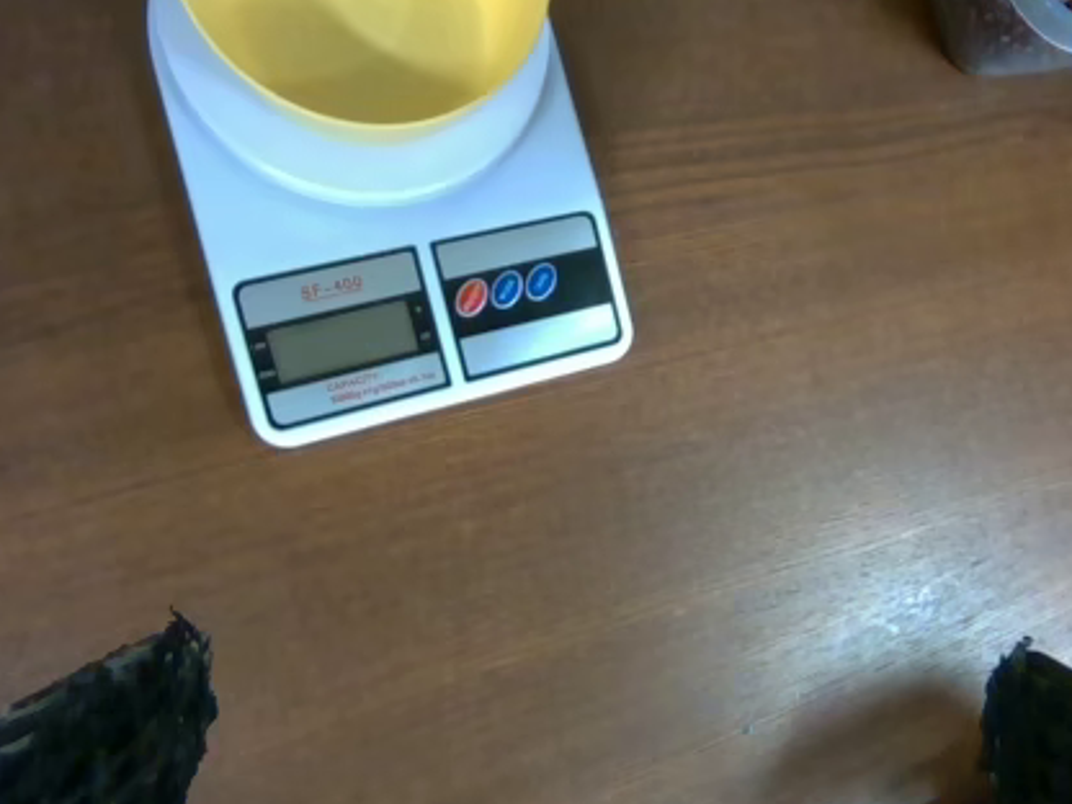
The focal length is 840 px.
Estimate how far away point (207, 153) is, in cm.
30.3
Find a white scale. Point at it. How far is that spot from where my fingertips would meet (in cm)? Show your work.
Where the fingertips would meet: pixel (603, 691), depth ≈ 9.5 cm
White scale: pixel (413, 256), depth ≈ 32.3 cm
Forward = object depth - fingertip depth = 32.3 - 9.5 = 22.8 cm
Right of the fingertips ≈ -7.6 cm
Down from the fingertips ≈ -8.7 cm
Distance = √(forward² + right² + down²) = √(22.8² + (-7.6)² + (-8.7)²) = 25.6 cm
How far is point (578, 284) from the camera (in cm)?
34.2
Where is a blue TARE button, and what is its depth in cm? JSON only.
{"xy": [511, 287], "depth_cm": 33.3}
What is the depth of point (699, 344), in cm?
37.6
